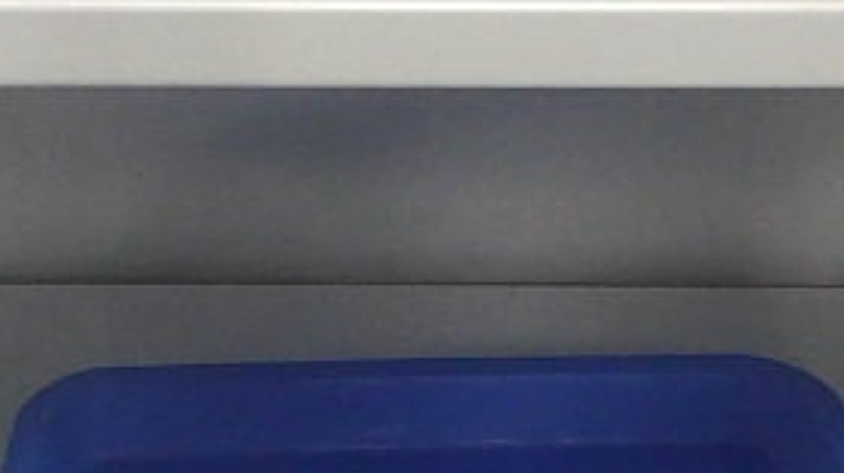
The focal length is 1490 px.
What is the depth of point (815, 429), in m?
0.597
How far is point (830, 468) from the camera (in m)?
0.580
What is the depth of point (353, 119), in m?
0.722
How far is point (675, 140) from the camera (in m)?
0.721
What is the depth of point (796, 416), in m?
0.611
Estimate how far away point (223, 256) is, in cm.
75.4
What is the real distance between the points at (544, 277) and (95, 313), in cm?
22.3
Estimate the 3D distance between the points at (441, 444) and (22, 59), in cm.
35.0
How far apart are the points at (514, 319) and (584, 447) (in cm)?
11.0
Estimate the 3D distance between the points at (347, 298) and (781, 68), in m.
0.441
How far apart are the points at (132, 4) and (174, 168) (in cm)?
42.8
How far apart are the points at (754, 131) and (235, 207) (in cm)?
25.6
